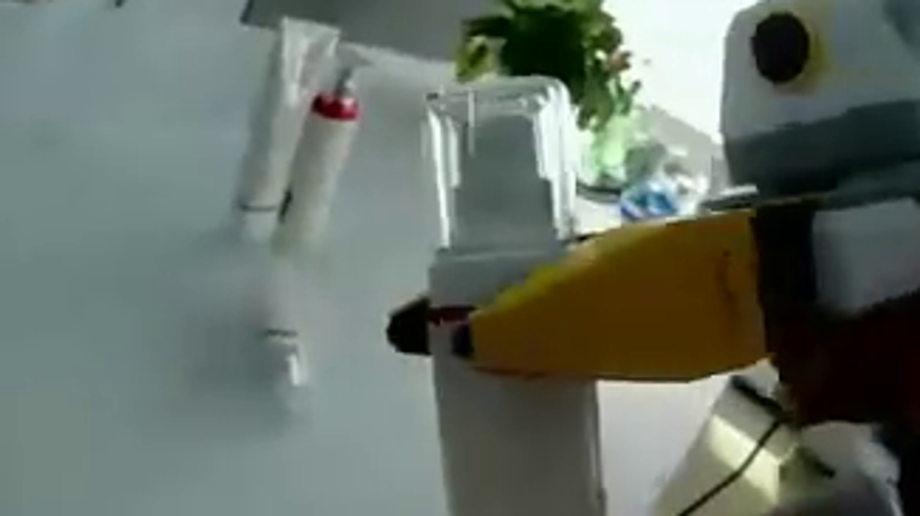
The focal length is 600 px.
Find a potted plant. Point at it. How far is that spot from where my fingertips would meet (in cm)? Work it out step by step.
Where the fingertips would meet: at (530, 493), depth ≈ 12.4 cm
Potted plant: at (560, 35), depth ≈ 110.6 cm
Forward = object depth - fingertip depth = 110.6 - 12.4 = 98.2 cm
Right of the fingertips ≈ 3.8 cm
Down from the fingertips ≈ -49.1 cm
Total distance = sqrt(forward^2 + right^2 + down^2) = sqrt(98.2^2 + 3.8^2 + (-49.1)^2) = 109.9 cm
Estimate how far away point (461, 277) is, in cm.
9.9
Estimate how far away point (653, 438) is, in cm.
47.8
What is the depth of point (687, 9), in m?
2.38
